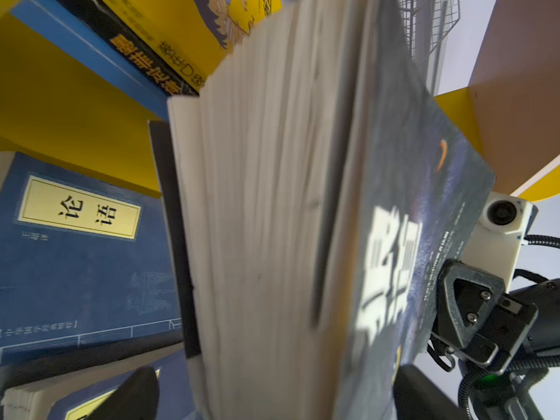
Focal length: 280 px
I'm teleoperating. How do I nudge the gripper in its own frame to get to the pale-yellow label seen at 55,205? I need it in mm. No need to be exact. Count right and down and forward as positive.
(-160, -7, 130)

How far off are the gripper fingertips from the navy book seen at 71,278? I need it in mm. No need to be exact.
198

